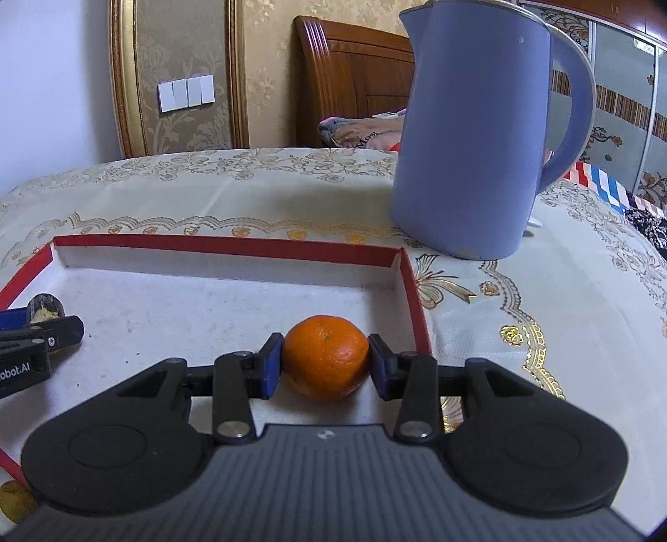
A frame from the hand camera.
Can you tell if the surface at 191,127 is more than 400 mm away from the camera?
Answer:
yep
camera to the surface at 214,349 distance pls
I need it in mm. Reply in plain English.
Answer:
The depth of the surface at 214,349 is 174 mm.
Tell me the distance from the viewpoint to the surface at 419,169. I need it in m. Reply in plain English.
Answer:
The surface at 419,169 has a depth from the camera of 0.262 m.
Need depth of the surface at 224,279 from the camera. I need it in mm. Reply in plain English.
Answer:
Along the camera's viewing axis, the surface at 224,279 is 223 mm out.
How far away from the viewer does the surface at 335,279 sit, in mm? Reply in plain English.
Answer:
Seen from the camera, the surface at 335,279 lies at a depth of 216 mm.
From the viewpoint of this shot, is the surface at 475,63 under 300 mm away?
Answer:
yep
